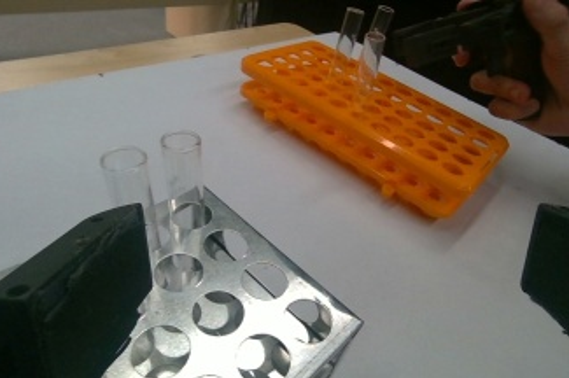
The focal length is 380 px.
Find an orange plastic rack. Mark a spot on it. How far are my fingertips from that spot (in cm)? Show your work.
Where the fingertips would meet: at (329, 216), depth ≈ 11.2 cm
Orange plastic rack: at (410, 144), depth ≈ 31.4 cm
Forward = object depth - fingertip depth = 31.4 - 11.2 = 20.2 cm
Right of the fingertips ≈ 8.5 cm
Down from the fingertips ≈ -5.6 cm
Distance = √(forward² + right² + down²) = √(20.2² + 8.5² + (-5.6)²) = 22.6 cm
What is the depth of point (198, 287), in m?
0.145
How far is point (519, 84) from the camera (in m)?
0.332
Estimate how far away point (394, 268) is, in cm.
27.3
